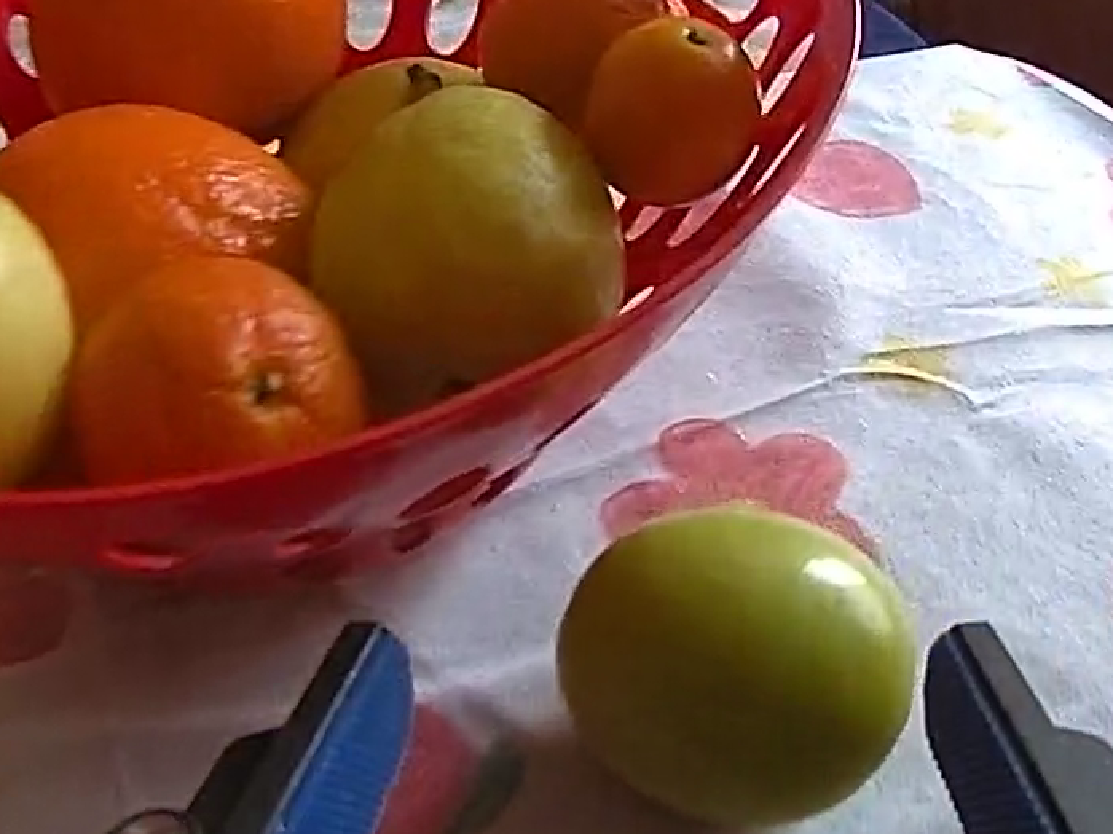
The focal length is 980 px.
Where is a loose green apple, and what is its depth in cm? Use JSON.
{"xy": [737, 662], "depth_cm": 13.1}
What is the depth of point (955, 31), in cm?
160.8
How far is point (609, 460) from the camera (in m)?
0.214
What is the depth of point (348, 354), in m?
0.142
